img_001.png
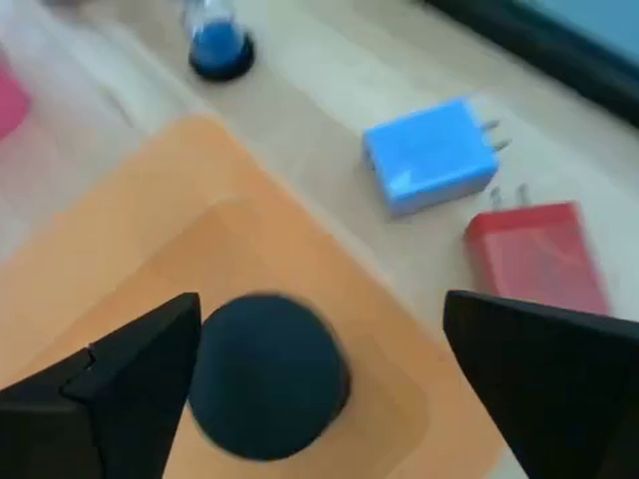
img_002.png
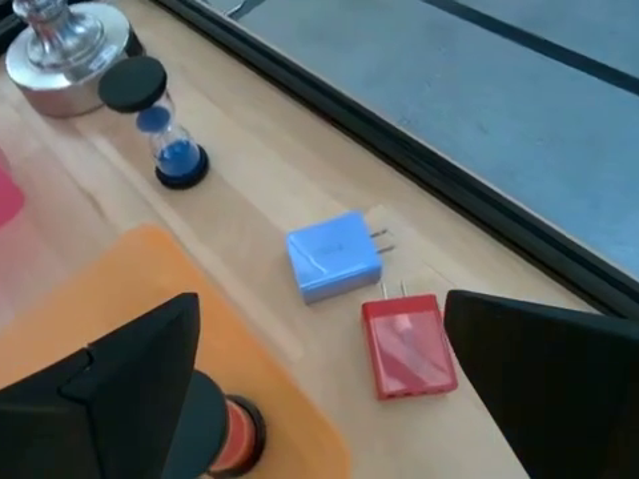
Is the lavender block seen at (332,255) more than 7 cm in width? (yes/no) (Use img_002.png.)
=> No.
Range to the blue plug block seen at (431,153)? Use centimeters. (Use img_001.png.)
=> 21.8
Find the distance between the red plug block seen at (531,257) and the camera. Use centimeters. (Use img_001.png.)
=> 19.3
